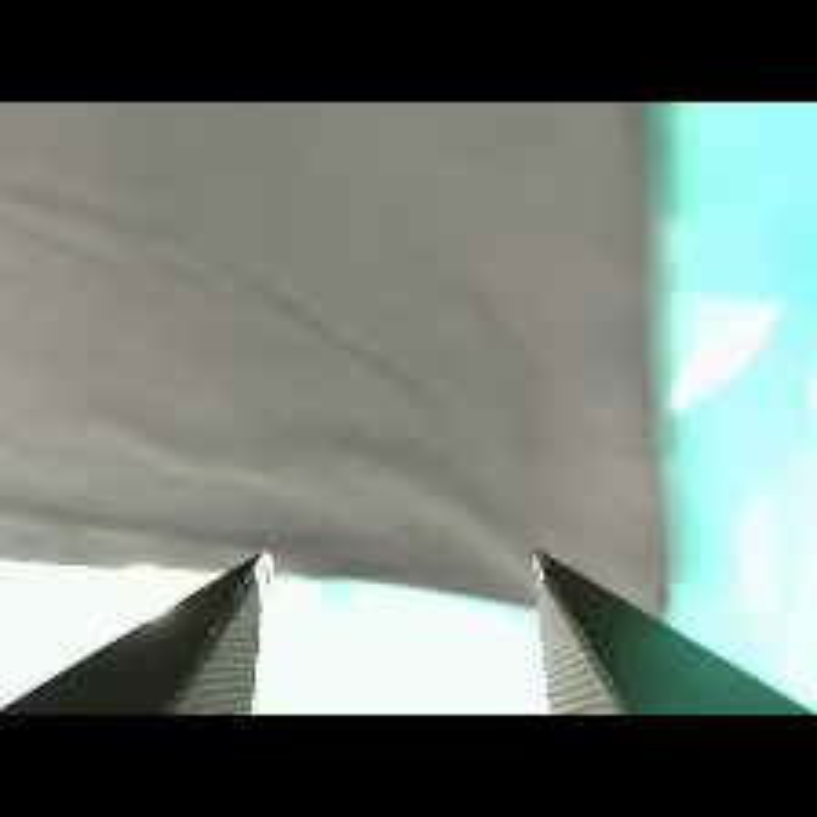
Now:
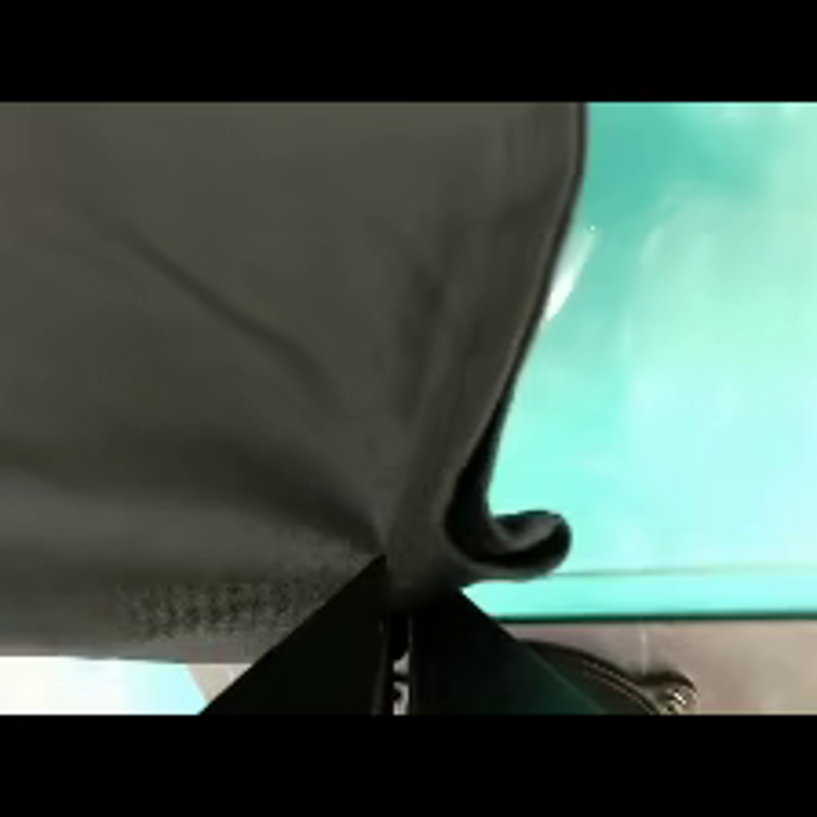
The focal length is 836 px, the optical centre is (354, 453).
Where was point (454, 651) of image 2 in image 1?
on the gripper
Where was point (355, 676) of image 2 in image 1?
on the gripper
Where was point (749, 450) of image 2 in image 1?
out of view
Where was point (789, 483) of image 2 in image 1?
out of view
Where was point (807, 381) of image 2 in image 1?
out of view
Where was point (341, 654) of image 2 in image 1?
on the gripper
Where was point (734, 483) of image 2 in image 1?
out of view
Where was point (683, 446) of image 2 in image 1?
out of view
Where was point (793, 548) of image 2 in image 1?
out of view
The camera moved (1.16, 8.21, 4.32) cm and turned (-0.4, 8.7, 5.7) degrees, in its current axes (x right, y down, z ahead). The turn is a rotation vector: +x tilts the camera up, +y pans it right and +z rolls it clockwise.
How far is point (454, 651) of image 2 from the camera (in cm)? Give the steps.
Same point in image 1: it moves with the camera, so can't triangulate
Estimated depth ≈ 11.9 cm
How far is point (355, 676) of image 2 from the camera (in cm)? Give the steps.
Same point in image 1: it moves with the camera, so can't triangulate
Estimated depth ≈ 11.2 cm
